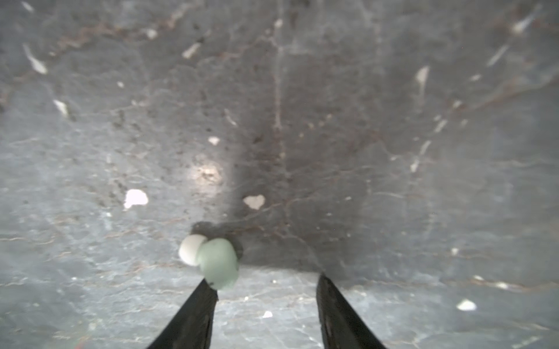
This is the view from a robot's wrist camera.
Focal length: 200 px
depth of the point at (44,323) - 0.14m
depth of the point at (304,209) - 0.08m
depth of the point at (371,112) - 0.06m
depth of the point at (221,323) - 0.12m
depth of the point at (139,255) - 0.10m
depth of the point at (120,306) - 0.12m
